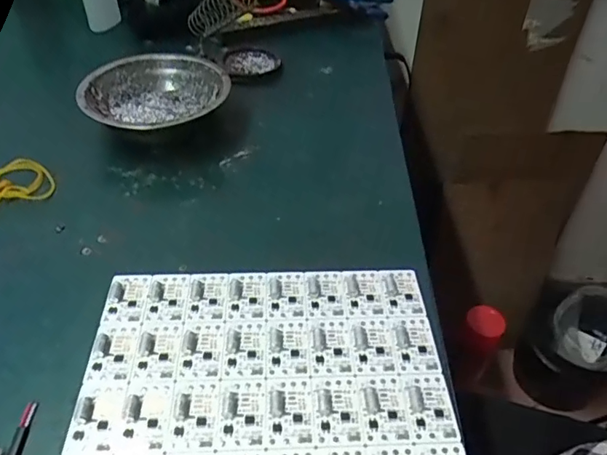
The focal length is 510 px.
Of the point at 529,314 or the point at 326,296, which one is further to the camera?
the point at 529,314

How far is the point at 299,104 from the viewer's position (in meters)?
0.495

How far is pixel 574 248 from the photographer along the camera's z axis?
1.049m

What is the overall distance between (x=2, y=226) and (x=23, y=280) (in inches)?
2.41

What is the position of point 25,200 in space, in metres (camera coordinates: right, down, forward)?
(-0.211, -0.020, 0.386)

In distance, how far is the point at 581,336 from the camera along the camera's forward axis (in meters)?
1.039

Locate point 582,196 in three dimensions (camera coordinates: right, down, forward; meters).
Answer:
(0.530, -0.059, 0.963)

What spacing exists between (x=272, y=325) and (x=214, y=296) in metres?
0.044

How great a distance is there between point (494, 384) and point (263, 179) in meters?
0.892

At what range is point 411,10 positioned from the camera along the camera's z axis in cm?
70.3

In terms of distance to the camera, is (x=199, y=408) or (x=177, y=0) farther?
(x=177, y=0)

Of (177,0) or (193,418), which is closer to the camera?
(193,418)

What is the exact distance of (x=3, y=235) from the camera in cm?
36.2

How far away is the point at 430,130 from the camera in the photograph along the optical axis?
0.817 m

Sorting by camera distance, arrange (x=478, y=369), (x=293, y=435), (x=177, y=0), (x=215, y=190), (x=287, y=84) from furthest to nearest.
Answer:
1. (x=478, y=369)
2. (x=177, y=0)
3. (x=287, y=84)
4. (x=215, y=190)
5. (x=293, y=435)

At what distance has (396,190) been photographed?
404 millimetres

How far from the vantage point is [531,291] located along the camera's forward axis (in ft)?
3.550

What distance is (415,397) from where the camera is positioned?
283 millimetres

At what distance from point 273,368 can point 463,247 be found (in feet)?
2.587

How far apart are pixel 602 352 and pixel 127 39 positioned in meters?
1.025

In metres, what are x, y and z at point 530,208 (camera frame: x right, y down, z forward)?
(0.425, -0.035, 0.952)

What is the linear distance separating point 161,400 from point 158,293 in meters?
0.076

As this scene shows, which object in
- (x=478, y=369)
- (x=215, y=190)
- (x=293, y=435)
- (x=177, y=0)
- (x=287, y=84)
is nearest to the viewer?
(x=293, y=435)
